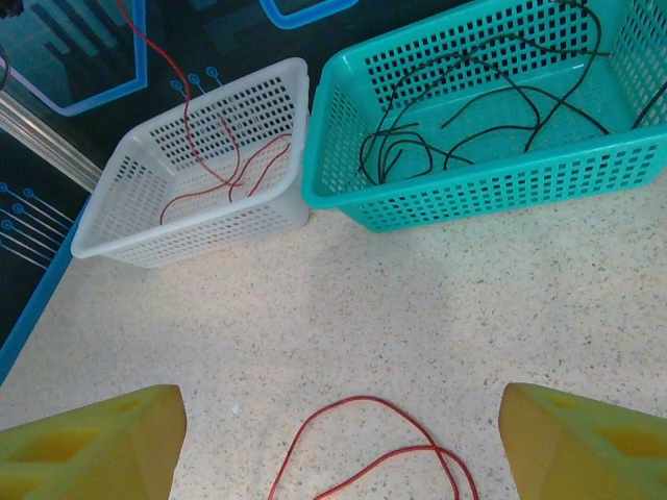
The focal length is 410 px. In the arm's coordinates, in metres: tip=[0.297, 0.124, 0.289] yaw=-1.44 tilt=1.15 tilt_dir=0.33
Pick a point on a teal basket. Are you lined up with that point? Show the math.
Teal basket: at (500, 193)
Where the gripper would land, going straight down: below the image
Gap right in the image ≈ 0.069 m
Gap up in the image ≈ 0.246 m
Image right, in the arm's axes = (cos(yaw), sin(yaw)) = (cos(-1.44), sin(-1.44)) = (0.130, -0.991)
Image up, in the arm's axes = (-sin(yaw), cos(yaw)) = (0.991, 0.130)
Move = gap right × image right + gap up × image up = 0.069 × (0.130, -0.991) + 0.246 × (0.991, 0.130) = (0.253, -0.036) m
Goal = tip + move = (0.297, 0.124) + (0.253, -0.036) = (0.550, 0.088) m
Distance to move = √(0.253² + (-0.036)²) = 0.256 m
Lined up (within 0.02 m)? 0.256 ≥ 0.02, so no
